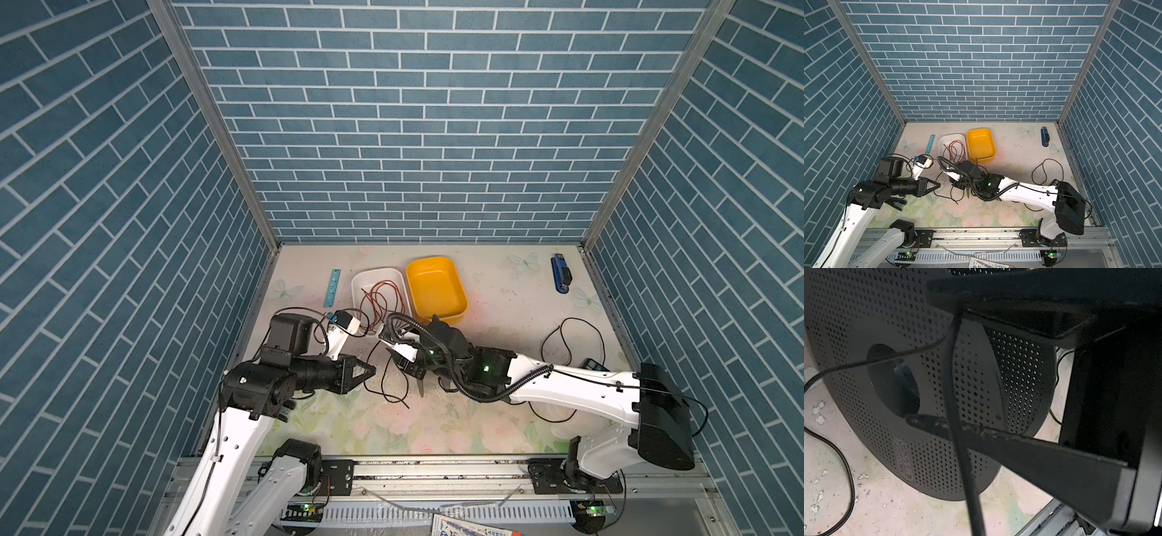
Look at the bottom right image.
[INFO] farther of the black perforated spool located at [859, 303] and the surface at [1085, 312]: The black perforated spool located at [859, 303].
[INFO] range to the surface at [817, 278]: 23.7 centimeters.
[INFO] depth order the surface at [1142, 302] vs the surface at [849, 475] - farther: The surface at [849, 475].
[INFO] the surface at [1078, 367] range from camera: 15.9 centimeters.
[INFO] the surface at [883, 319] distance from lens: 21.8 centimeters.
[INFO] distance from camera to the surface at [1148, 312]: 10.9 centimeters.
